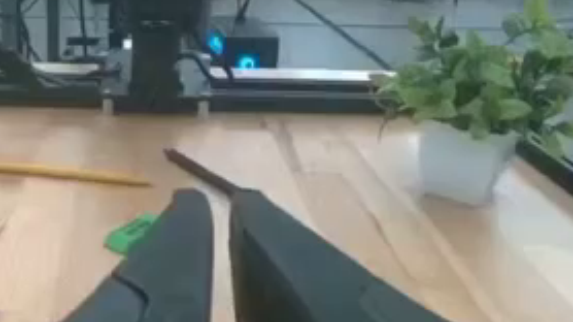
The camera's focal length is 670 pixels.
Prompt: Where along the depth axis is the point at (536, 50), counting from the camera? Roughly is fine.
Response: 53 centimeters

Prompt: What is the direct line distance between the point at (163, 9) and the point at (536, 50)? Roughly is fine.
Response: 36 centimeters

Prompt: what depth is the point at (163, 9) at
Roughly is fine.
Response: 69 centimeters

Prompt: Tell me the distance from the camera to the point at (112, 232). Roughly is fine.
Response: 49 centimeters

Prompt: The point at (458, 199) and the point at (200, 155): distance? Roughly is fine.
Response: 23 centimeters

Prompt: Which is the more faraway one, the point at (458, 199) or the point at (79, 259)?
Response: The point at (458, 199)

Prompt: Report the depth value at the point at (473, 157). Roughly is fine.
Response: 57 centimeters

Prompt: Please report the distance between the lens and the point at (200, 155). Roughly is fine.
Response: 64 centimeters

